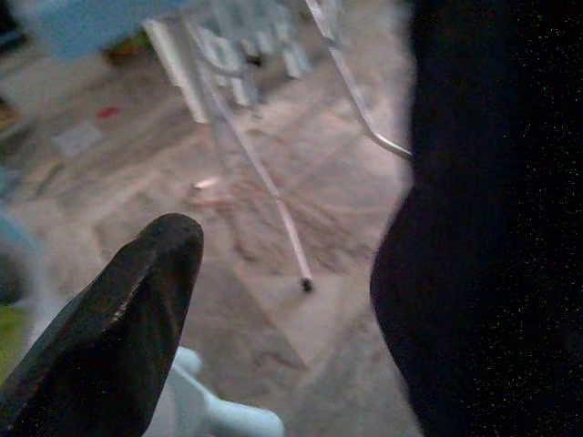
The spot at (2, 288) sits 15.5 inches from the camera.
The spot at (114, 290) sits 2.5 inches from the camera.
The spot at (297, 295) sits 36.4 inches from the camera.
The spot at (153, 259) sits 2.9 inches from the camera.
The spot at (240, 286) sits 38.9 inches from the camera.
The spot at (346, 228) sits 40.0 inches from the camera.
